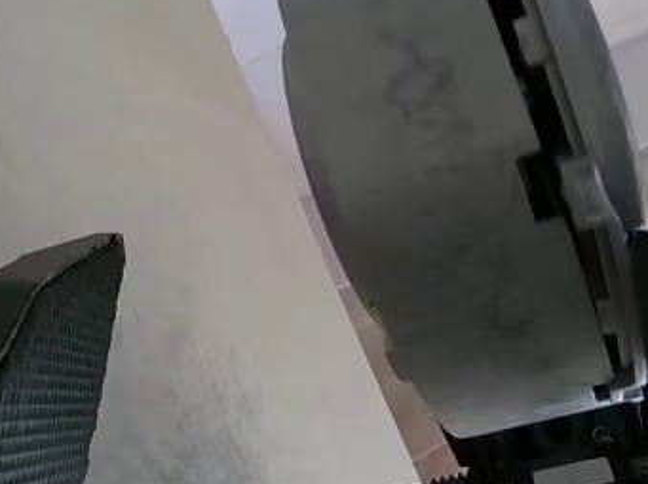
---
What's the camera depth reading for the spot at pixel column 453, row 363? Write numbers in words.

eleven centimetres

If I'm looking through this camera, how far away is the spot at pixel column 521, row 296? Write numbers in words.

ten centimetres

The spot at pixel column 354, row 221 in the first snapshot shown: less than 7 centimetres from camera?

no

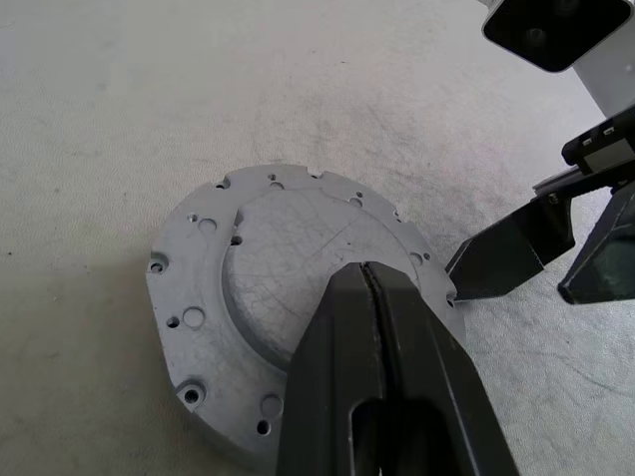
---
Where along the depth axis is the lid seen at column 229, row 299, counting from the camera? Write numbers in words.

nine centimetres

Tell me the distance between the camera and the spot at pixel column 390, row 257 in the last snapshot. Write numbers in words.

twelve centimetres

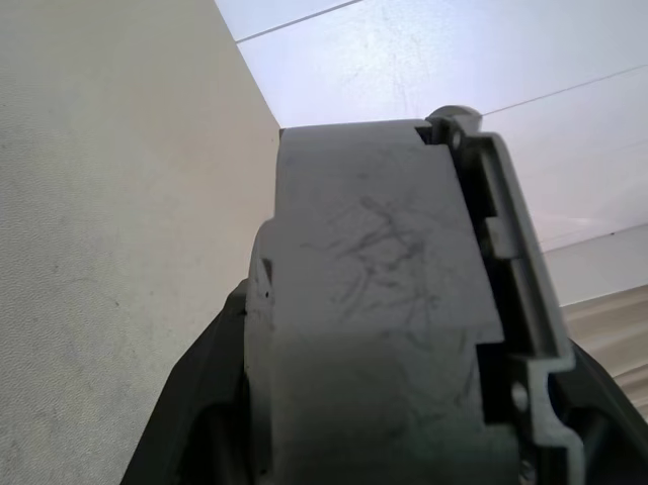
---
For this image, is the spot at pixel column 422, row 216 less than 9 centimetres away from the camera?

yes

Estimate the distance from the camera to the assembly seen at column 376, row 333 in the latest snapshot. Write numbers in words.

six centimetres

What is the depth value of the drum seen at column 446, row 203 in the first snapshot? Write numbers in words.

nine centimetres

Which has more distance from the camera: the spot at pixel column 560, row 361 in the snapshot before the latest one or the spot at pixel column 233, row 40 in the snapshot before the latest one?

the spot at pixel column 233, row 40 in the snapshot before the latest one

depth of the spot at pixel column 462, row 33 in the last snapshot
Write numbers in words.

sixty-six centimetres

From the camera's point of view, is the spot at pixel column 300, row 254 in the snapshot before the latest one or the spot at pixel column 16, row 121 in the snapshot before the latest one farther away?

the spot at pixel column 16, row 121 in the snapshot before the latest one

